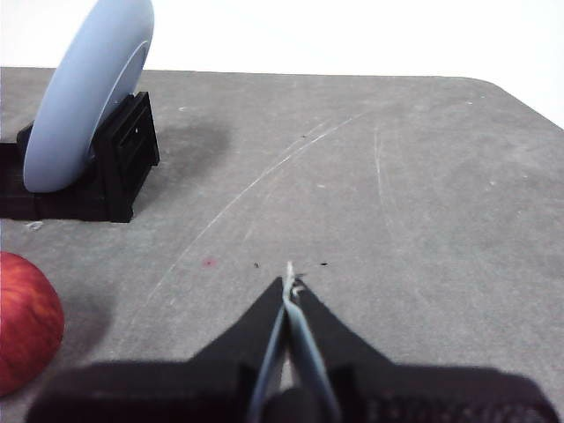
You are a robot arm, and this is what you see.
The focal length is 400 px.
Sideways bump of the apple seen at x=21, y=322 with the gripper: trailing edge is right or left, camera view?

right

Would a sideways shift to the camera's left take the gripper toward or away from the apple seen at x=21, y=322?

toward

